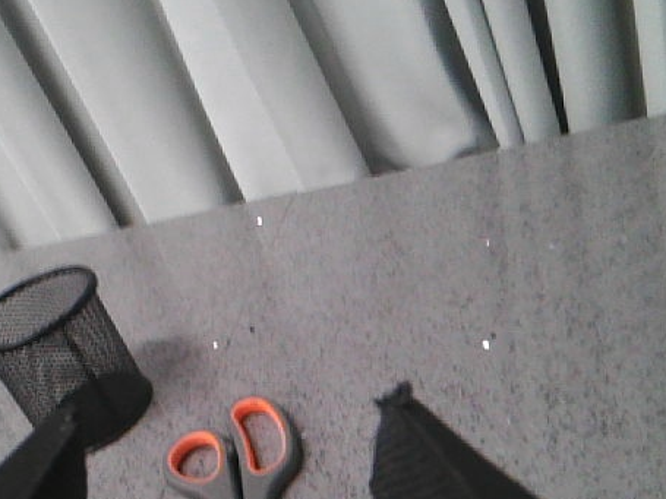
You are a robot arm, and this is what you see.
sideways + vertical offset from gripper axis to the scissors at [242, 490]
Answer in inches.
It's 0.3 inches to the right and 6.9 inches down.
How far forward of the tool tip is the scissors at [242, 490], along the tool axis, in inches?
8.3 inches along the approach axis.
